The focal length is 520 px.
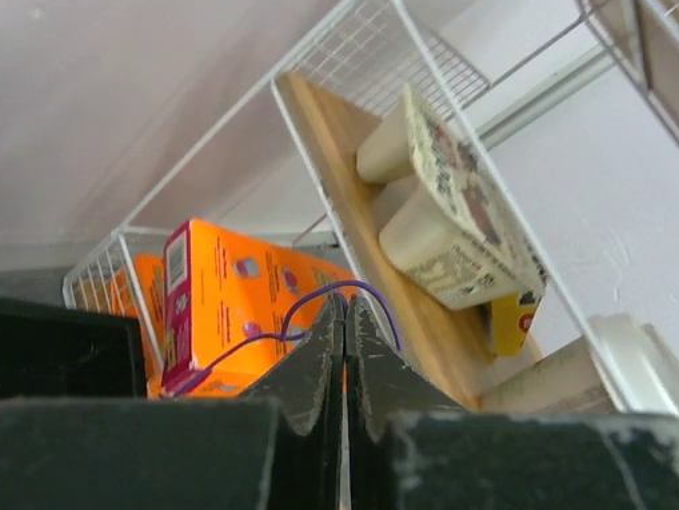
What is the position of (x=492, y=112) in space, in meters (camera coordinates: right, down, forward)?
(0.202, -0.188, 0.680)

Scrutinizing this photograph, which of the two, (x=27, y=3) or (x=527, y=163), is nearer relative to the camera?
(x=27, y=3)

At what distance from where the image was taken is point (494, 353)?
0.309 meters

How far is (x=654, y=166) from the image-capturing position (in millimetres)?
625

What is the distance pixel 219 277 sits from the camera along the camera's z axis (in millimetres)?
334

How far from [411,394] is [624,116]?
682 mm

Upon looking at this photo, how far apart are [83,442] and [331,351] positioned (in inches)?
2.85

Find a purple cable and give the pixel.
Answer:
(236,347)

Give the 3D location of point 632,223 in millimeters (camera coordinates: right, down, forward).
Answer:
(367, -39, 640)

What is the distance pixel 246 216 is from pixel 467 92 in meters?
0.281

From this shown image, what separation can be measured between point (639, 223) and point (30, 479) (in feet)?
2.370

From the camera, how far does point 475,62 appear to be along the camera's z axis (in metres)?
0.509

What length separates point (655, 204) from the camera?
0.627 meters

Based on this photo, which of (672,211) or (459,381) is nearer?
(459,381)

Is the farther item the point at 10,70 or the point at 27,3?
the point at 10,70

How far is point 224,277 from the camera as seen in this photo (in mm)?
336

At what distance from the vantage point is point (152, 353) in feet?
1.103

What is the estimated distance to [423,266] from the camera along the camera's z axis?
10.03 inches
